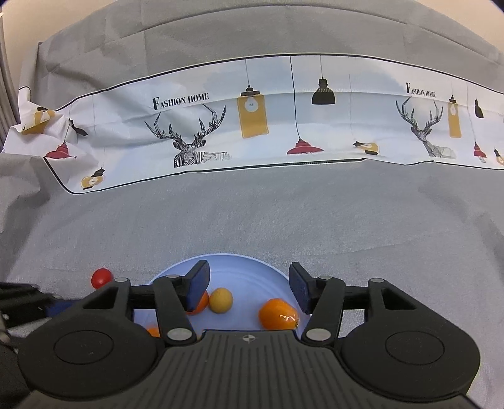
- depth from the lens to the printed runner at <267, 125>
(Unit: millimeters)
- about 521 millimeters
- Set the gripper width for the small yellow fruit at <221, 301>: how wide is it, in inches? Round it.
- about 1 inch
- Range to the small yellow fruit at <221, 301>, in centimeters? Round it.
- about 24 centimeters
